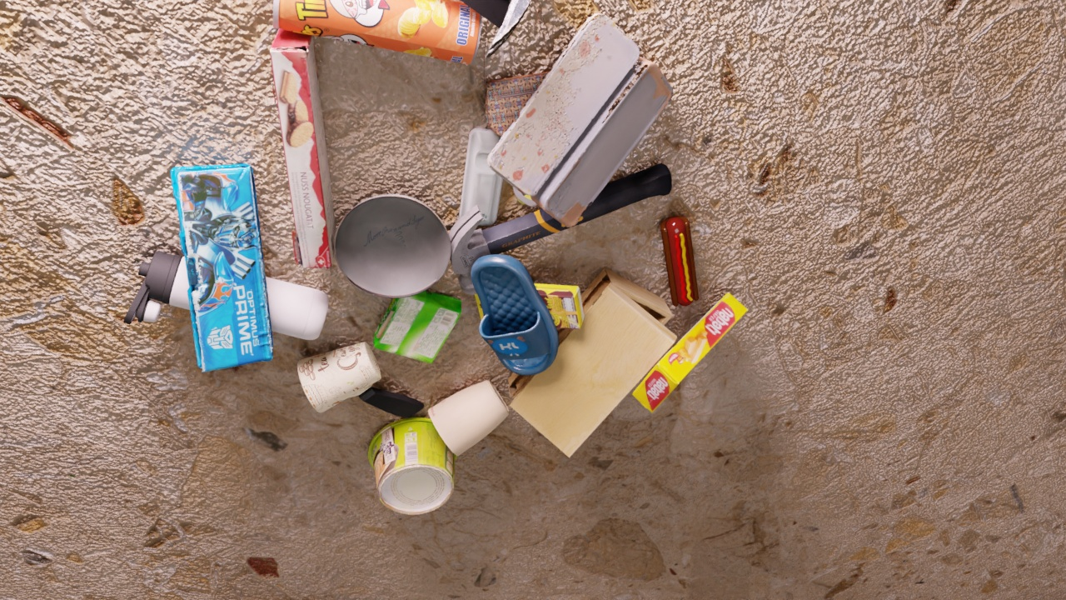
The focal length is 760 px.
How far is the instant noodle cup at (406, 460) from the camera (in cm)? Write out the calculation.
Edge pixels: (411, 417), (411, 515)
True size ≈ 15.6 cm
Size in pixels = 515 − 417 = 98 px
Depth = focal length × true size / size in pixels = 760 × 15.6 / 98 = 121.0 cm
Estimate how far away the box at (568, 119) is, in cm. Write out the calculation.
Edge pixels: (638, 46), (526, 199)
True size ≈ 22.3 cm
Size in pixels = √((638 − 526)² + (199 − 46)²) = 190 px
Depth = focal length × true size / size in pixels = 760 × 22.3 / 190 = 89.2 cm
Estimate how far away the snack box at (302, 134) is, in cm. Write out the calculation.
Edge pixels: (290, 32), (318, 268)
True size ≈ 27.6 cm
Size in pixels = √((318 − 290)² + (268 − 32)²) = 238 px
Depth = focal length × true size / size in pixels = 760 × 27.6 / 238 = 88.1 cm
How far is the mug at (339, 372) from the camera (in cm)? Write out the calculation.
Edge pixels: (302, 389), (376, 361)
True size ≈ 11.5 cm
Size in pixels = √((376 − 302)² + (389 − 361)²) = 79 px
Depth = focal length × true size / size in pixels = 760 × 11.5 / 79 = 110.6 cm
